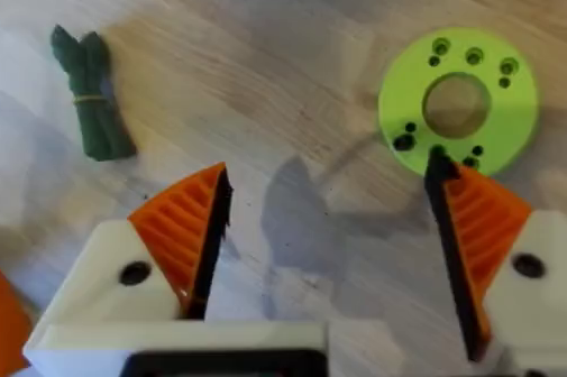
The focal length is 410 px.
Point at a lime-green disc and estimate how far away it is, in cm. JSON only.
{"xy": [458, 100], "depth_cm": 25.6}
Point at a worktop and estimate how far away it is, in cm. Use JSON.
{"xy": [292, 119], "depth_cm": 28.7}
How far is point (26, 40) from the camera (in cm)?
34.0
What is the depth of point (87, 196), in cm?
32.5
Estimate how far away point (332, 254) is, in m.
0.281
